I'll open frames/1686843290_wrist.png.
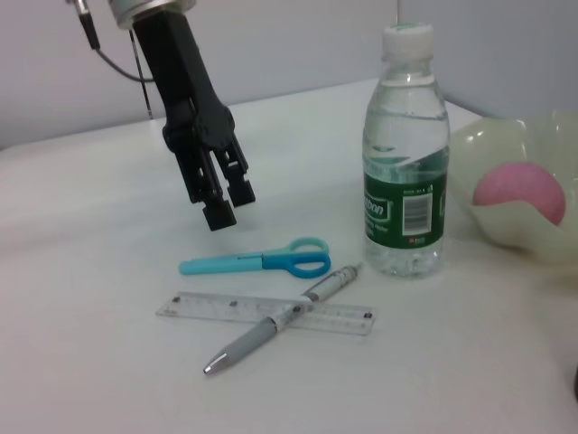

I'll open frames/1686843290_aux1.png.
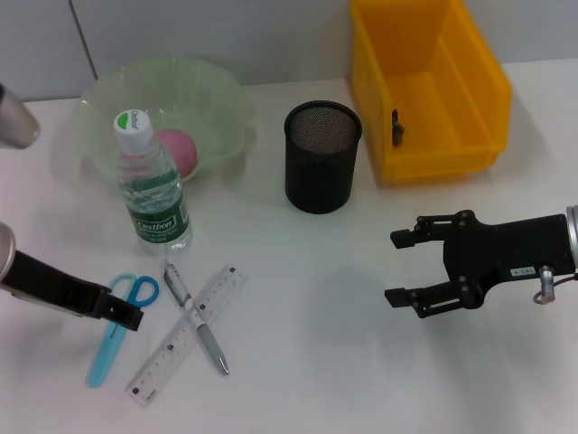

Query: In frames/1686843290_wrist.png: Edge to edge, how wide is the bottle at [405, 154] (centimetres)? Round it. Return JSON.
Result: {"value_cm": 6}
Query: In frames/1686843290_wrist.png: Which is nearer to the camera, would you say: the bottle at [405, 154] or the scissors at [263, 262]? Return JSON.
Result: {"value": "bottle"}
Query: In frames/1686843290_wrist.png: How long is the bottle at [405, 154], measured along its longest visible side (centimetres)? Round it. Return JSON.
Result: {"value_cm": 18}
